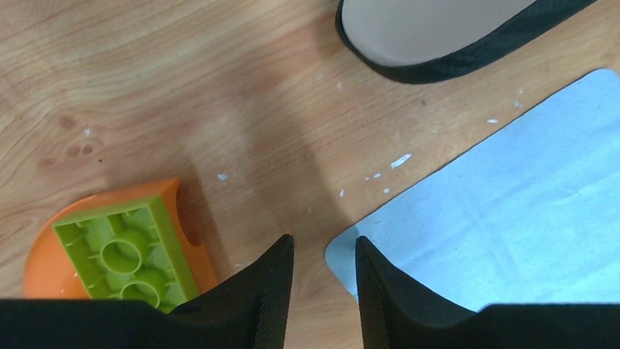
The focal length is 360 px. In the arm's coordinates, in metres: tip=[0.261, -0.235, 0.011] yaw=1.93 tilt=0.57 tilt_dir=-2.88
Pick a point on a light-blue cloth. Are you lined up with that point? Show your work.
Light-blue cloth: pixel (534, 225)
Going straight down, the gripper lands at: (321, 238)
Gap right in the image ≈ 0.093 m
Gap up in the image ≈ 0.006 m
Image right, in the arm's axes = (cos(yaw), sin(yaw)) = (cos(1.93), sin(1.93)) = (-0.352, 0.936)
Image up, in the arm's axes = (-sin(yaw), cos(yaw)) = (-0.936, -0.352)
Move = gap right × image right + gap up × image up = 0.093 × (-0.352, 0.936) + 0.006 × (-0.936, -0.352) = (-0.038, 0.085) m
Goal = tip + move = (0.261, -0.235) + (-0.038, 0.085) = (0.223, -0.150) m
Distance to move = √((-0.038)² + 0.085²) = 0.093 m
Lined up (within 0.02 m)? 0.093 ≥ 0.02, so no
